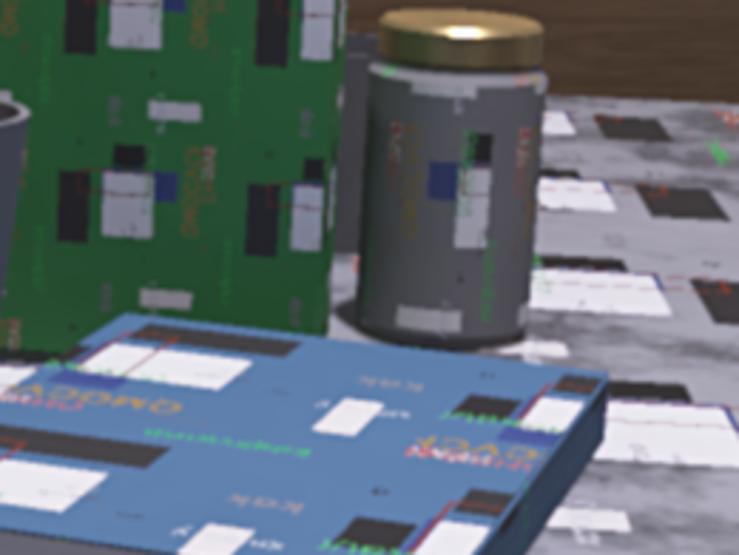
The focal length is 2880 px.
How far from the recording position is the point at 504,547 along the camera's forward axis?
0.804 meters

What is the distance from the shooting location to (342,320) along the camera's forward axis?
3.656 feet

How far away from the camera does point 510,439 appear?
2.865ft

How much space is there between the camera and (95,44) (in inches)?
39.73

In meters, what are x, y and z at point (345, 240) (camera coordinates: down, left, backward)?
(-0.016, 0.010, -1.232)

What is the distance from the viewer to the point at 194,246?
102.2cm

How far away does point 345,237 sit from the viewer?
1.232 m

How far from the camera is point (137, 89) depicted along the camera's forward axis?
1.011m

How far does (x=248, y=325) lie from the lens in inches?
40.40

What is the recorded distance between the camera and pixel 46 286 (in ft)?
3.376
